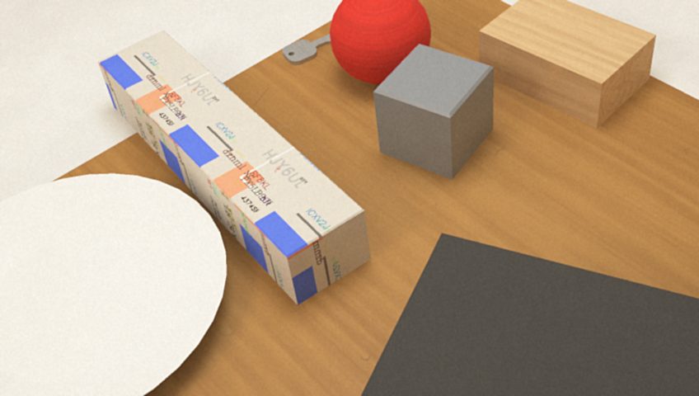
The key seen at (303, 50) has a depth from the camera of 60.9 cm.
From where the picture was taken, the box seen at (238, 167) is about 48.6 cm away.
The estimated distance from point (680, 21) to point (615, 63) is 10.4 cm.
